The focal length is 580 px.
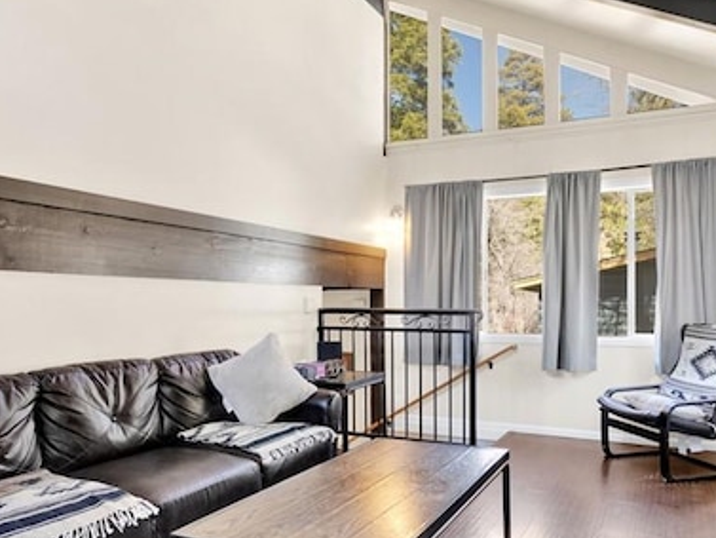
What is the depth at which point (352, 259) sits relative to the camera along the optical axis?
520cm

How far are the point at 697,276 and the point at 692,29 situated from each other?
5.89ft

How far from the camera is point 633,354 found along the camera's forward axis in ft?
15.4

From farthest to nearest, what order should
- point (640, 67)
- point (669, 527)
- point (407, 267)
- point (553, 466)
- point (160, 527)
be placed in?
point (407, 267), point (640, 67), point (553, 466), point (669, 527), point (160, 527)

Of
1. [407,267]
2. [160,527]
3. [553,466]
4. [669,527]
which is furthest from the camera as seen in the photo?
[407,267]

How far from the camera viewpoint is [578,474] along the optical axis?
380 cm

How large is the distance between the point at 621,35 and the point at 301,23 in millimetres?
2576

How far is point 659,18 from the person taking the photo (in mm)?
3753

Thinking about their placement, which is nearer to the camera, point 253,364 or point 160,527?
point 160,527

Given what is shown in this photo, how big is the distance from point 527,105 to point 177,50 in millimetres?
3092

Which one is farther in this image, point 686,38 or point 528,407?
point 528,407

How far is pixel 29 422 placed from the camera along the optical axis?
251 cm

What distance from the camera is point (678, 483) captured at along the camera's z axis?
3.52 m

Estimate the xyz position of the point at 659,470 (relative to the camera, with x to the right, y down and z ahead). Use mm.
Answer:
(2126, 1414, 3800)

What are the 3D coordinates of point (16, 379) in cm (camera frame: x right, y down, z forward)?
(-145, 48, 257)

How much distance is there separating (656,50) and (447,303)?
2720 mm

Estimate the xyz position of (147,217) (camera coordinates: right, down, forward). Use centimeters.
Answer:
(-116, -27, 337)

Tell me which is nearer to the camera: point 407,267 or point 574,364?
point 574,364

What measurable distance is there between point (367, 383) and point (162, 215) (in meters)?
1.75

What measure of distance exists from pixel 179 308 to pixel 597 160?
11.8 ft

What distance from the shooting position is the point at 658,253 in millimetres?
4586

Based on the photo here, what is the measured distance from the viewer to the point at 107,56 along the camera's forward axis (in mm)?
3217

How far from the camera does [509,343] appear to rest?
17.2 ft
